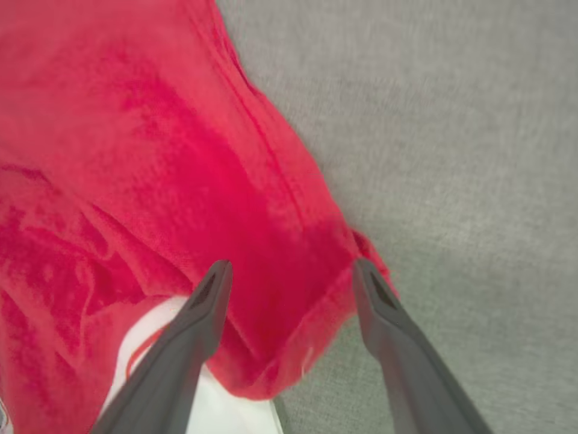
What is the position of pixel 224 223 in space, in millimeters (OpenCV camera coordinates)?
(-33, 3, 149)

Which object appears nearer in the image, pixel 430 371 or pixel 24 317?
pixel 430 371

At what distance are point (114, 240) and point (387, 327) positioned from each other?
5.49 inches

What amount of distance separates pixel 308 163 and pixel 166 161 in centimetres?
7.5

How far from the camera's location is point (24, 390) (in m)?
0.158

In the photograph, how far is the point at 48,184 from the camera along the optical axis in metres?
0.165

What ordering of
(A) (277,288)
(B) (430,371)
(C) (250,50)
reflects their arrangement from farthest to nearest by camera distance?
(C) (250,50) → (A) (277,288) → (B) (430,371)

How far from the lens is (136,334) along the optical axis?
5.91 inches

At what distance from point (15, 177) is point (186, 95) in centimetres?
11.9

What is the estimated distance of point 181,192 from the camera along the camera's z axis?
0.152 m

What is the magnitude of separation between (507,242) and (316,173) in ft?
0.329

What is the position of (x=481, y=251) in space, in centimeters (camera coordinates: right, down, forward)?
(9.5, 1.7, 14.6)

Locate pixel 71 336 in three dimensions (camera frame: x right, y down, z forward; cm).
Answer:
(-12.1, 6.6, 15.9)

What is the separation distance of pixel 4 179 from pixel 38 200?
0.031m

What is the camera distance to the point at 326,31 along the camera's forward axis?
0.168m

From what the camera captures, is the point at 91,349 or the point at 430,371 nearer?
the point at 430,371

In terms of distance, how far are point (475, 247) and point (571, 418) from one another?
0.303 feet

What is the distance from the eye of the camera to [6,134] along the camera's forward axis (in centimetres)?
16.2

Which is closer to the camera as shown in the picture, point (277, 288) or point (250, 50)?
point (277, 288)

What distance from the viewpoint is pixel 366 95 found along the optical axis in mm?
162

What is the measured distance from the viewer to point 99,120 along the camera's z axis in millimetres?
161

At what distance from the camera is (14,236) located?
16.8cm

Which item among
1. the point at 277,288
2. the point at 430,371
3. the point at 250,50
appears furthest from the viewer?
the point at 250,50
